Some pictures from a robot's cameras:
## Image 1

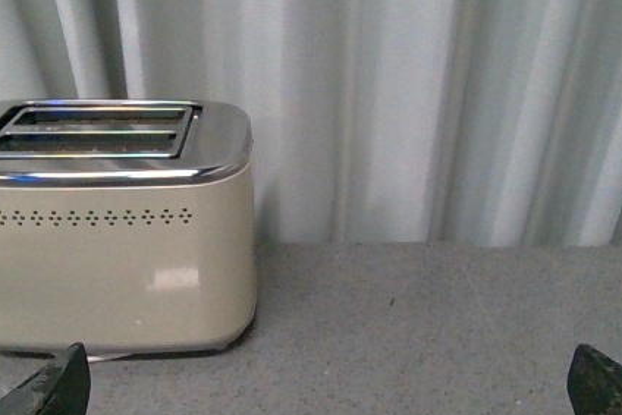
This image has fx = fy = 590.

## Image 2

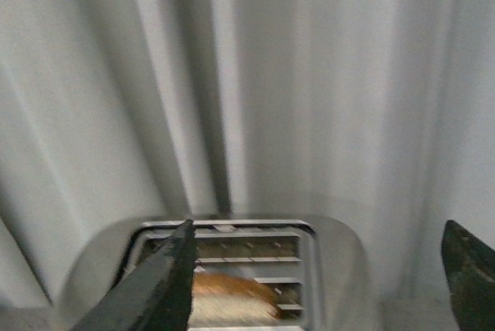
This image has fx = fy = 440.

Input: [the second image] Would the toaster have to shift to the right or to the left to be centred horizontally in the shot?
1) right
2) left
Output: 2
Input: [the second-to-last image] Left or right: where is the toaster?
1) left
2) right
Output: 1
